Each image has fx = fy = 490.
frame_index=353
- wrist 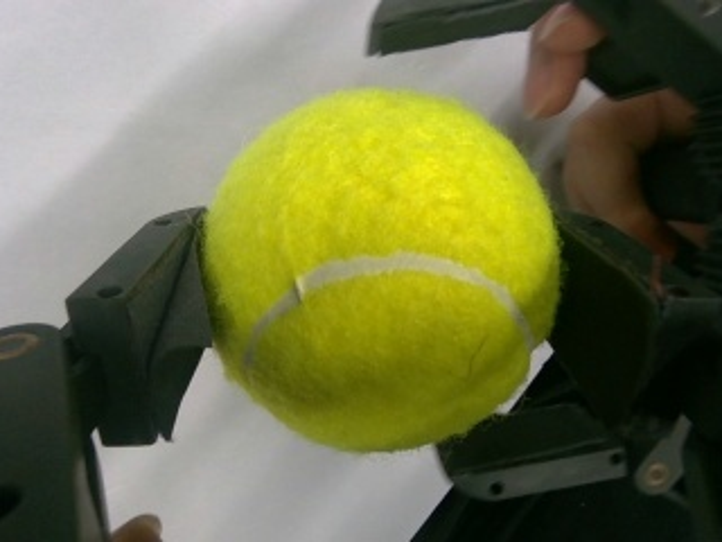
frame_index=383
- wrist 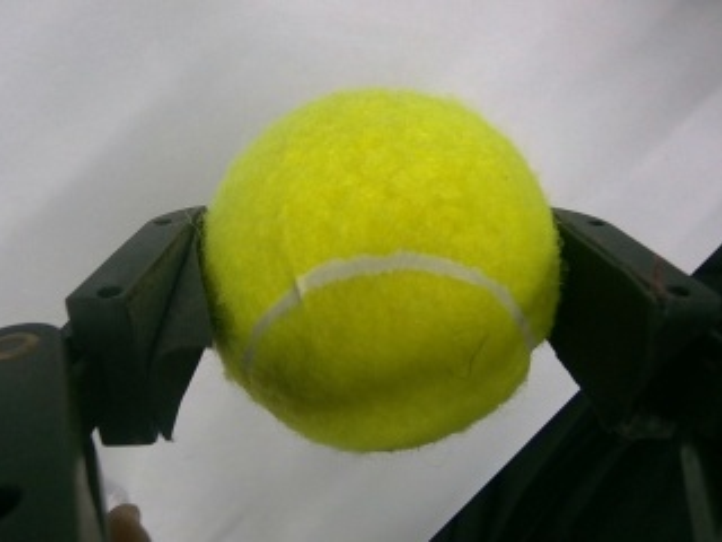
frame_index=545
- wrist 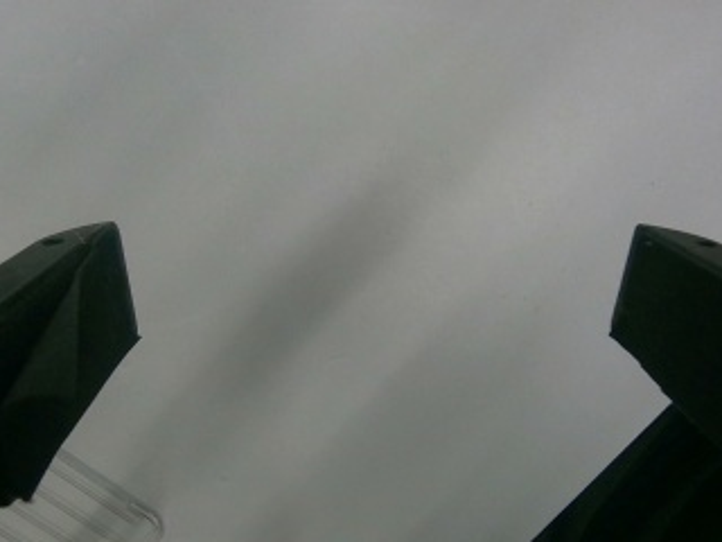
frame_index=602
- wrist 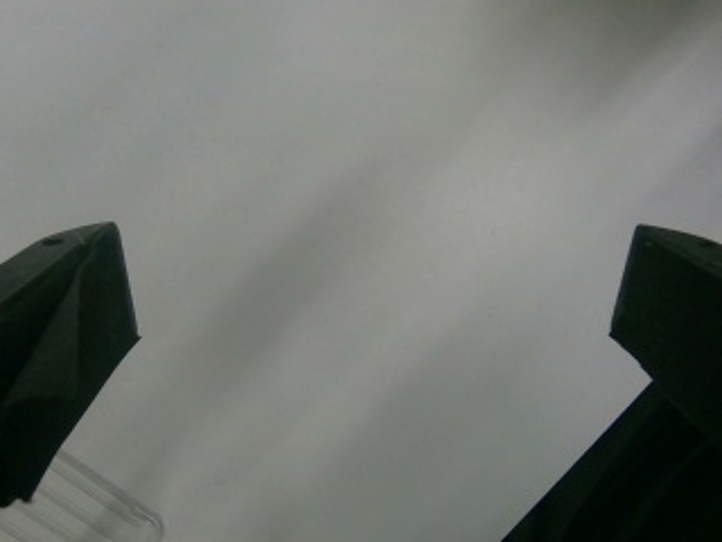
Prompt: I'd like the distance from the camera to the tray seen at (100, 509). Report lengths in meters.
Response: About 0.191 metres

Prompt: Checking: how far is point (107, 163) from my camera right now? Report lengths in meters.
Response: About 0.175 metres

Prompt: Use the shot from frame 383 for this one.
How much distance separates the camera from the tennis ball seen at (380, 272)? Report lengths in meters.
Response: About 0.070 metres

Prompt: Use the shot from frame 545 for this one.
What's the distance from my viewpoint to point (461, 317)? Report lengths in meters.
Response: About 0.181 metres

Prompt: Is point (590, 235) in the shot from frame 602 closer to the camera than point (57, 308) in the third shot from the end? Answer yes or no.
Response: No

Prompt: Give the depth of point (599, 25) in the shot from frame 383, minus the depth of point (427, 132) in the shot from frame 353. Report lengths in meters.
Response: 0.121 metres

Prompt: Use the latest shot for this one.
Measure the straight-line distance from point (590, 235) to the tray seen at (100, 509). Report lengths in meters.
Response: About 0.227 metres

